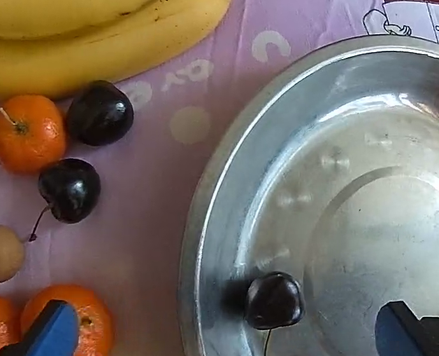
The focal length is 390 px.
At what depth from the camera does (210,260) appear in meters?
0.151

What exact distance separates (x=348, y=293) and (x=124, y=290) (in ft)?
0.355

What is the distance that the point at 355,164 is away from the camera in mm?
190

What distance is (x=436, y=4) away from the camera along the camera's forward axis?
0.218 m

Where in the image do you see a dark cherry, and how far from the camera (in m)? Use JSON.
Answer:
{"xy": [275, 301], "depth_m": 0.158}

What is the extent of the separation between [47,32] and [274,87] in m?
0.095

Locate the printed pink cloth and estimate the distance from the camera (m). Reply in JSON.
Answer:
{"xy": [163, 154], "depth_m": 0.178}

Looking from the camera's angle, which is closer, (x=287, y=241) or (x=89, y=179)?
(x=89, y=179)

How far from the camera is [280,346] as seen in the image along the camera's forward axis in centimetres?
17.1

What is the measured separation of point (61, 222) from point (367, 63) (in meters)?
0.157

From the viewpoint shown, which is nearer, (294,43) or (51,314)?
(51,314)

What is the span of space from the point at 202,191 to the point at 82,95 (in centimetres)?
6.9

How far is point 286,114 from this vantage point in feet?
0.549

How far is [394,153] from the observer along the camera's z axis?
0.194 meters

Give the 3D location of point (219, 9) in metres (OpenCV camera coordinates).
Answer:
(-0.001, -0.085, 0.184)

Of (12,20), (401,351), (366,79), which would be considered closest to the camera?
(401,351)

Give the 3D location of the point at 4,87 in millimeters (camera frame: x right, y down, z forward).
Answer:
(-98, -42, 156)

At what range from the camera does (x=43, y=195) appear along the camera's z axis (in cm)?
15.5

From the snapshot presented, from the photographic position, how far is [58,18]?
13.4 centimetres
